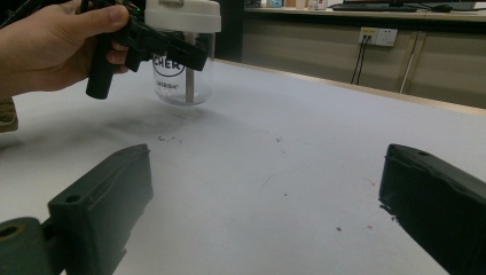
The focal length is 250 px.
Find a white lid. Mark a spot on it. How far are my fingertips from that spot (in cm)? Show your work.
Where the fingertips would meet: pixel (262, 151), depth ≈ 11.2 cm
White lid: pixel (195, 17), depth ≈ 25.0 cm
Ahead = object depth - fingertip depth = 25.0 - 11.2 = 13.8 cm
Right of the fingertips ≈ -5.6 cm
Down from the fingertips ≈ -12.7 cm
Total distance = sqrt(ahead^2 + right^2 + down^2) = sqrt(13.8^2 + (-5.6)^2 + (-12.7)^2) = 19.6 cm
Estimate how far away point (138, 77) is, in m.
0.49
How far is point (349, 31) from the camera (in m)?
1.35
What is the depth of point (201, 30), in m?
0.26
